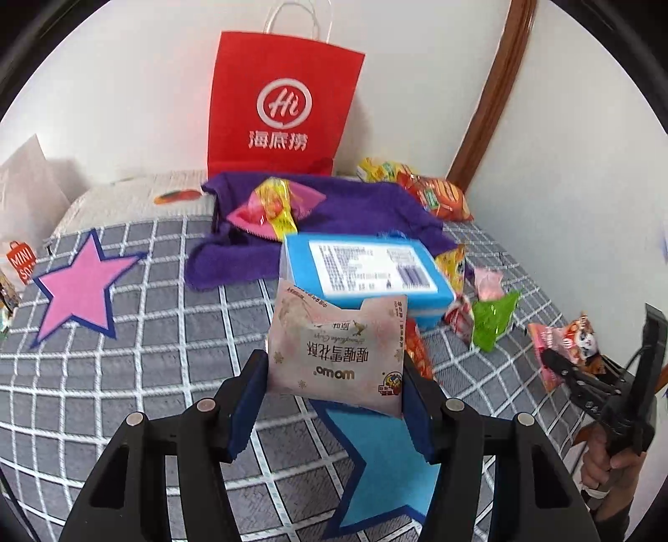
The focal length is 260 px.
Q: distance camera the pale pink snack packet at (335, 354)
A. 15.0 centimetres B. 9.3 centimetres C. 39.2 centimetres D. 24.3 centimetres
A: B
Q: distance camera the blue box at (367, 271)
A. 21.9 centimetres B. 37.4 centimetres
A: A
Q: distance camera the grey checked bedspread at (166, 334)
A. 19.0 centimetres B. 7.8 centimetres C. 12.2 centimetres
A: A
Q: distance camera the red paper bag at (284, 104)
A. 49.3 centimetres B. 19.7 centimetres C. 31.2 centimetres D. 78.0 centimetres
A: C
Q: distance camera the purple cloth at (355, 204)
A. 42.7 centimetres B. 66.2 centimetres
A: A
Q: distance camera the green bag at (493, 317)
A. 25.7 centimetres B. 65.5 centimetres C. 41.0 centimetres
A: A
